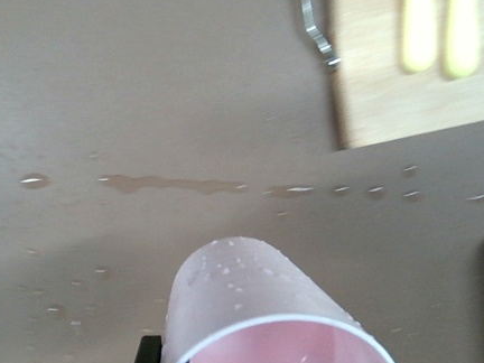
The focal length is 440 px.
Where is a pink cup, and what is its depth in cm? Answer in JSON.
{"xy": [296, 350], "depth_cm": 18.9}
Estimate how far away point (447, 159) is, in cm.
34.7
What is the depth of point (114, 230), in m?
0.340
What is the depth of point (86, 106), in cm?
32.0
